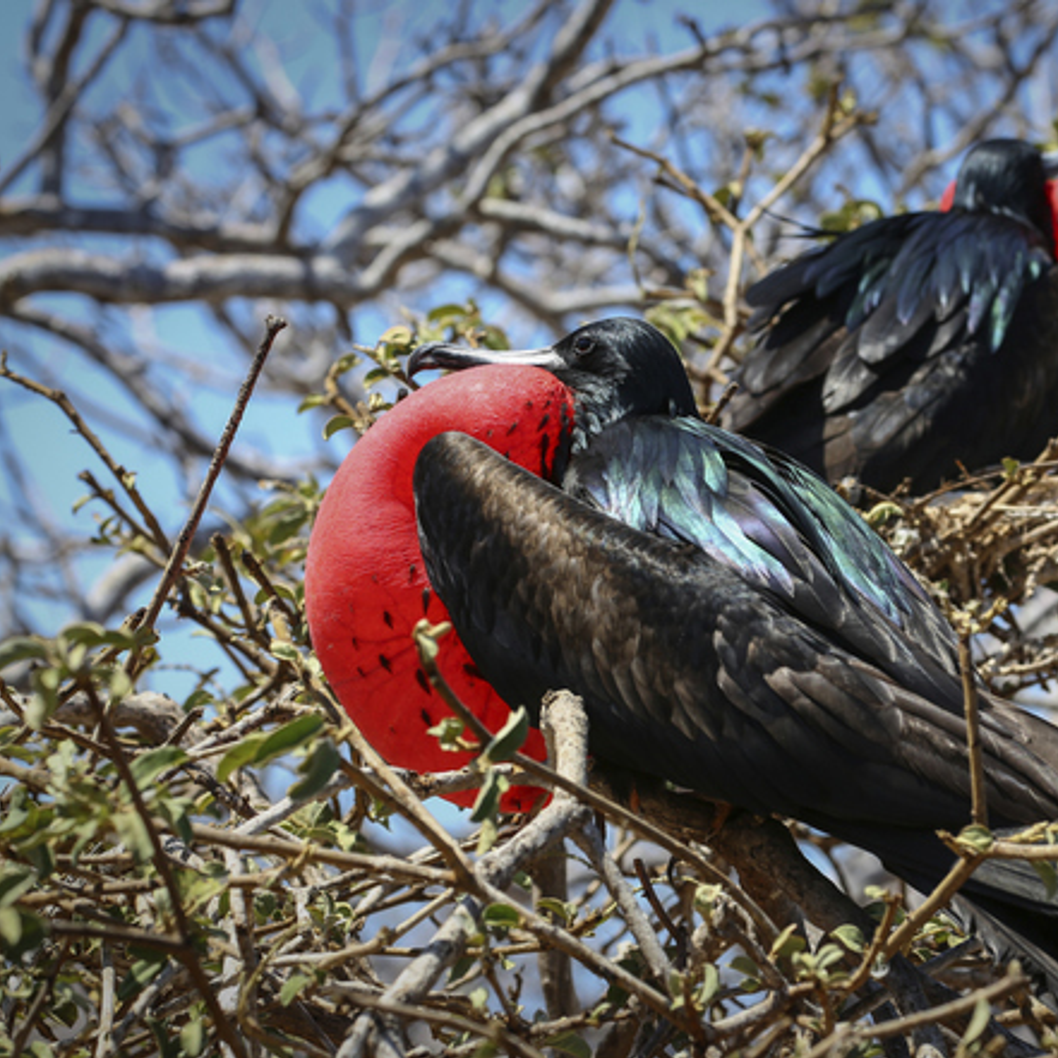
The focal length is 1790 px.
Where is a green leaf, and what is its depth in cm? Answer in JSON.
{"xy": [267, 744], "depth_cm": 83.3}
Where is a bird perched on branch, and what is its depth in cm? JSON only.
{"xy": [756, 644], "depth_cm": 107.2}
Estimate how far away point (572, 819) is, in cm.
92.2
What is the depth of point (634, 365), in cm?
130.3
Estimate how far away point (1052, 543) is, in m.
1.483
